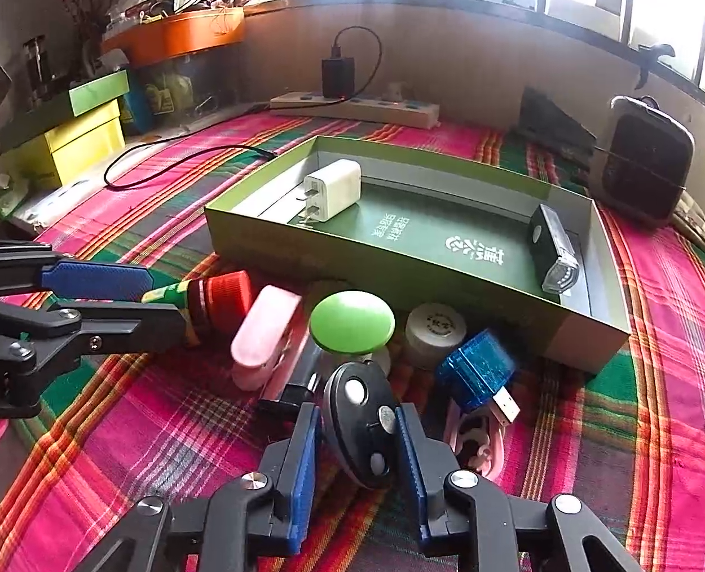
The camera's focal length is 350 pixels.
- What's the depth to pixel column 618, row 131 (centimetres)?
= 25.8
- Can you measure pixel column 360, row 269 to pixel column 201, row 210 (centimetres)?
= 17.2
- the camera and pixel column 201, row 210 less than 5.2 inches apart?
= no
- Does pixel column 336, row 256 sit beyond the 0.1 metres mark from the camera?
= yes
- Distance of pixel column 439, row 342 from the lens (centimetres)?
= 14.2
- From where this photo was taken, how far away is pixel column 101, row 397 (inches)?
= 5.4
